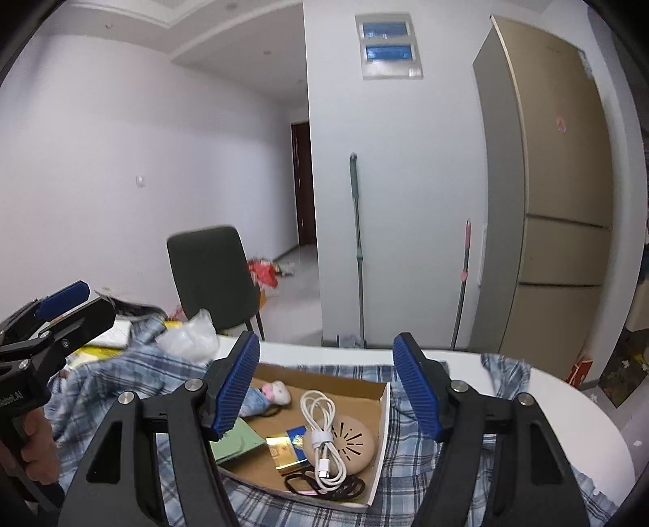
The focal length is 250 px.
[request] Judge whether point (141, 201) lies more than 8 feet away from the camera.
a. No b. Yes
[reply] a.
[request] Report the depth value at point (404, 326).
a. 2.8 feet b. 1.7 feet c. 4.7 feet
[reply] c.
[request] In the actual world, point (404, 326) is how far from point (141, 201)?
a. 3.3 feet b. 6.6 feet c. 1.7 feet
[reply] b.
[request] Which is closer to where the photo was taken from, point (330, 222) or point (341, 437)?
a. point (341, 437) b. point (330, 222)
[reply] a.
